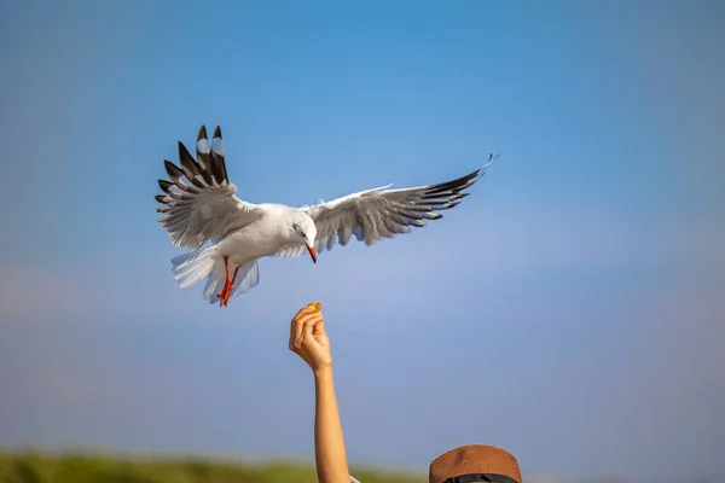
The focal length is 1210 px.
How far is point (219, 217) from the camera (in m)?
2.180
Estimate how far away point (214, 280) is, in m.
2.266
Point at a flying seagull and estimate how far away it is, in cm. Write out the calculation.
Location: (274, 222)
Endpoints: (163, 227), (468, 193)
Span in the image = √((468 − 163)² + (227 − 193)²) = 307 px
Actual span ≈ 56.0 cm
Depth = focal length × actual span / span in the image = 1210 × 56.0 / 307 = 220.7 cm
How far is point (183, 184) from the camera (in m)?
2.029
